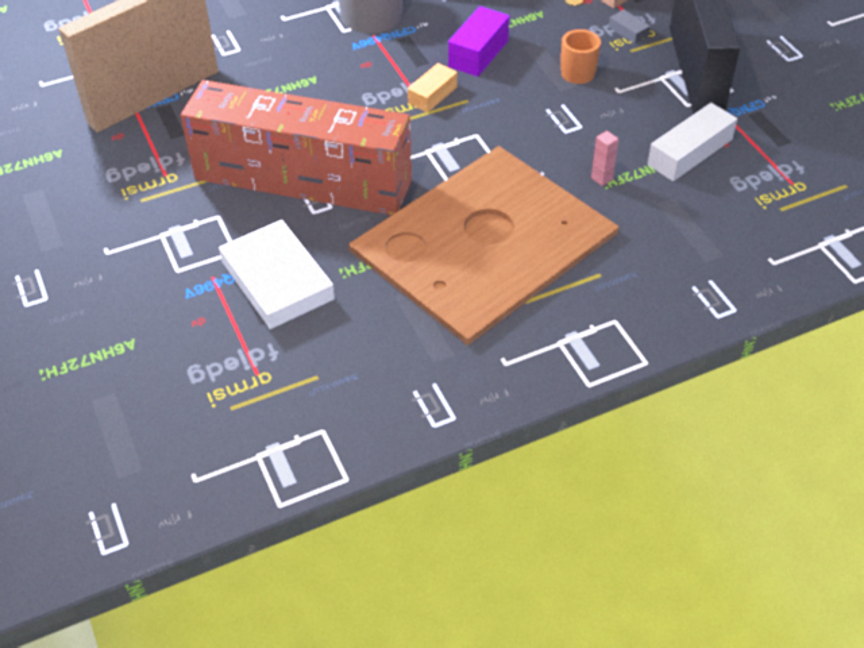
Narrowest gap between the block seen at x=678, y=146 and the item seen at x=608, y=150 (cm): 4.4
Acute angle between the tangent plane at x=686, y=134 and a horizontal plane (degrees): 0
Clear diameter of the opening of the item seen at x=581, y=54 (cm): 3.3
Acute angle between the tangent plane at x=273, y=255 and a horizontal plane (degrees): 0
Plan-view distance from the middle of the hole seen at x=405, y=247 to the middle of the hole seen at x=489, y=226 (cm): 8.2
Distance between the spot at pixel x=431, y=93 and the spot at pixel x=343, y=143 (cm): 17.7
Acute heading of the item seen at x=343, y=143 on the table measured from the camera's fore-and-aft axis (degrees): 74
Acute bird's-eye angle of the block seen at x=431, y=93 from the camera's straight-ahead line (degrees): 38
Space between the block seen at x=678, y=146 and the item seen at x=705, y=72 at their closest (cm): 0.9
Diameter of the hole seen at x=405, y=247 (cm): 3.9
